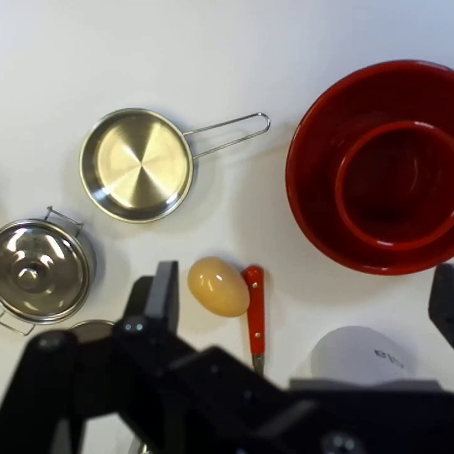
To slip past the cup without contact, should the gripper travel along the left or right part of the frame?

left

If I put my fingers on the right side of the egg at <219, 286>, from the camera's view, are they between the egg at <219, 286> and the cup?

yes

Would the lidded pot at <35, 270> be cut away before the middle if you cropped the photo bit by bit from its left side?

yes

